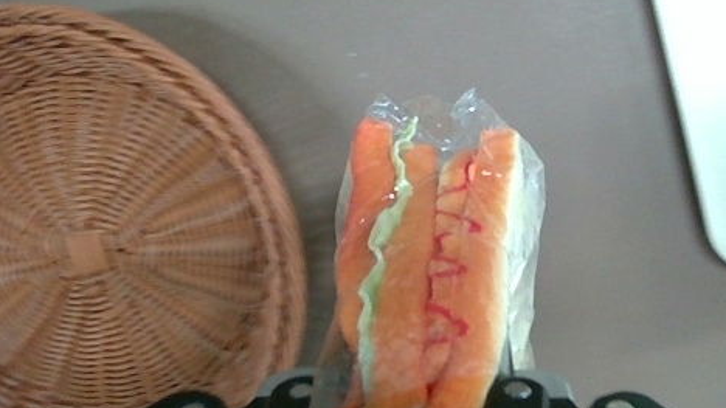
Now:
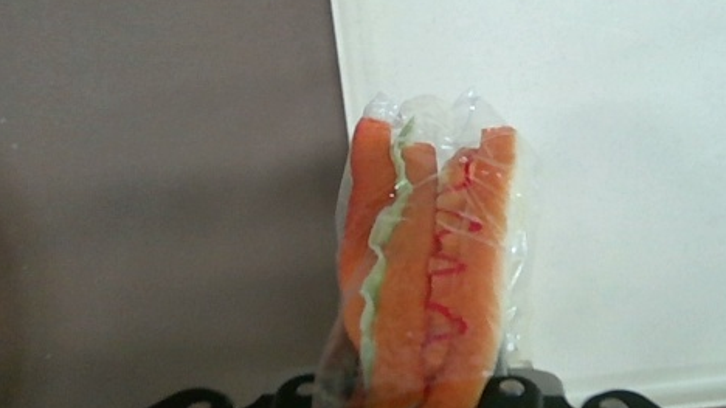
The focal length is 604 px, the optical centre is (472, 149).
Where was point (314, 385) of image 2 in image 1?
on the gripper
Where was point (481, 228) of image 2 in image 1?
moved
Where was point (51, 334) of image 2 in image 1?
hidden
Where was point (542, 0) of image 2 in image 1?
out of view
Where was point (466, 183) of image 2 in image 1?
moved
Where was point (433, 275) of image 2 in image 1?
moved
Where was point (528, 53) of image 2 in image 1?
out of view
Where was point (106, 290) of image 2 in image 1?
hidden
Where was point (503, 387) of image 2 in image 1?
on the gripper
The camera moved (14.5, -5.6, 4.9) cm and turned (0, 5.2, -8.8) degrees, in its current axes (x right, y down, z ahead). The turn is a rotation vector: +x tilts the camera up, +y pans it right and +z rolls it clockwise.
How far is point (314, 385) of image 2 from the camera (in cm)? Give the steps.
Match in image 1: it moves with the camera, so can't triangulate
Estimated depth ≈ 11.8 cm
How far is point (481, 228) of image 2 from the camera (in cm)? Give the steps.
Match in image 1: it moved, so can't triangulate
Estimated depth ≈ 13.2 cm
